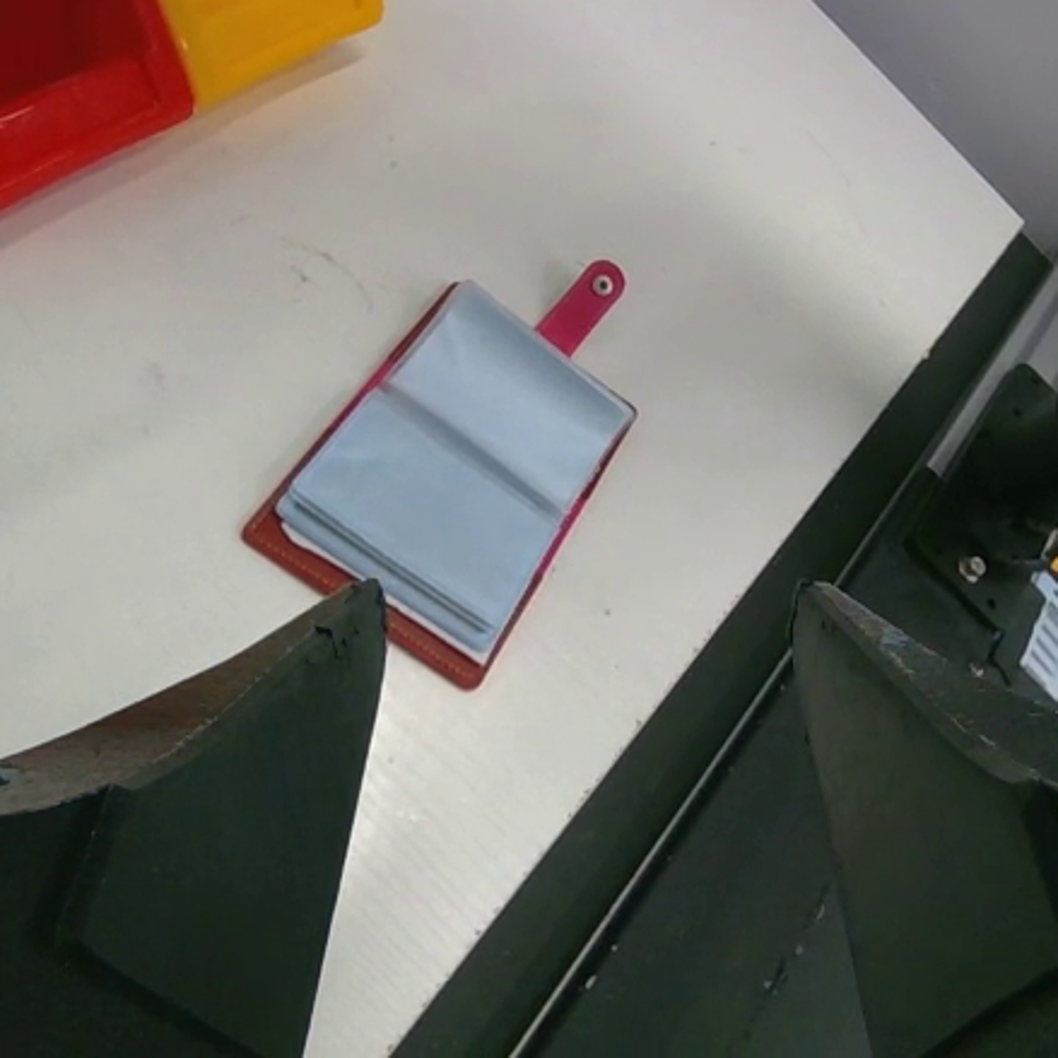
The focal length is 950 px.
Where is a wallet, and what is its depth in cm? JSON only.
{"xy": [449, 485], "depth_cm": 37.6}
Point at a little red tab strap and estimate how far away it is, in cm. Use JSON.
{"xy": [598, 287], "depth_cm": 45.1}
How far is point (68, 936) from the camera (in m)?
0.062
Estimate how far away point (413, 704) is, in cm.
34.2
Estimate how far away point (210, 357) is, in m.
0.362
